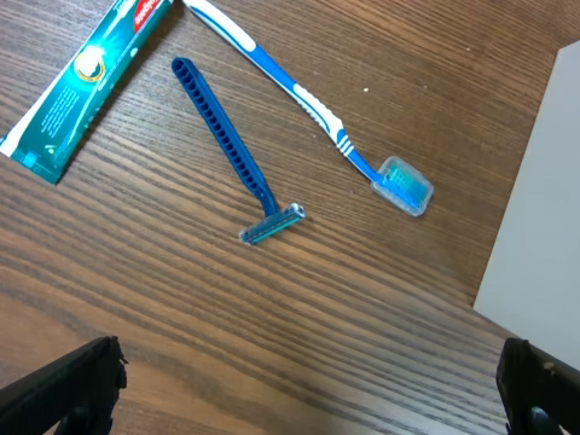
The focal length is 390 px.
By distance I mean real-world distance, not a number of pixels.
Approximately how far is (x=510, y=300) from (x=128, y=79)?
0.26 m

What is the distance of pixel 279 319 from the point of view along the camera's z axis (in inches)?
9.81

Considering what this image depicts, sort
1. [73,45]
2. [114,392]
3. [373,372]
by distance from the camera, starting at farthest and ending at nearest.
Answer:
[373,372] → [73,45] → [114,392]

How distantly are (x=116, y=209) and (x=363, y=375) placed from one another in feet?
0.61

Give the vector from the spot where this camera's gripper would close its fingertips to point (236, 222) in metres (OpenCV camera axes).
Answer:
(-0.037, -0.031, 0.147)

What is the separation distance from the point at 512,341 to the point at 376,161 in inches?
6.69

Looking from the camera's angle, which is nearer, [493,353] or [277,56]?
[277,56]

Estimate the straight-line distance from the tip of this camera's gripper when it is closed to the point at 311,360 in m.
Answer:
0.17

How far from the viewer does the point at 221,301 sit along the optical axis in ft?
0.81

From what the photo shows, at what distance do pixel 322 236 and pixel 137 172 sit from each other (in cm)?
11.7

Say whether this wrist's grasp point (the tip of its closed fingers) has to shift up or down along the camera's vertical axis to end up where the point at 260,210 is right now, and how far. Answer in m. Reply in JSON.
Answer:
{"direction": "up", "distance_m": 0.038}

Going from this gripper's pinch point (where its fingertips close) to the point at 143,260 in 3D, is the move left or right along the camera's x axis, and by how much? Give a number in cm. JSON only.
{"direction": "left", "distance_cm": 9.2}

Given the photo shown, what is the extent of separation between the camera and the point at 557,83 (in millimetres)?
240

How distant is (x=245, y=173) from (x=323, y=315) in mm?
102

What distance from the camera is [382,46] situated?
0.787 feet

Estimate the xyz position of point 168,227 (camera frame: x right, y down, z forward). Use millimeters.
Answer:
(-72, 6, 240)

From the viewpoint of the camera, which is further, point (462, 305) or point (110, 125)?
point (462, 305)

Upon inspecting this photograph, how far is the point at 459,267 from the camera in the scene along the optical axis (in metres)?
0.25

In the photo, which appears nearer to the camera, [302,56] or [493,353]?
[302,56]

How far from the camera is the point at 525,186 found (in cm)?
24.2

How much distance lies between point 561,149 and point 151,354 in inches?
10.88

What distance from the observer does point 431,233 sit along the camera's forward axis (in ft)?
0.82

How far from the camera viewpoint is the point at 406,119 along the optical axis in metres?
0.24

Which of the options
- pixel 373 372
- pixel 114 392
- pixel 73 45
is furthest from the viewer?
pixel 373 372

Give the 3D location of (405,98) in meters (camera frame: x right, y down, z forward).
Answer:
(0.073, -0.075, 0.243)

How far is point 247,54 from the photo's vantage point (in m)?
0.23

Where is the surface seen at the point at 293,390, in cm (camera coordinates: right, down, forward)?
(0.2, 11.3, 25.4)
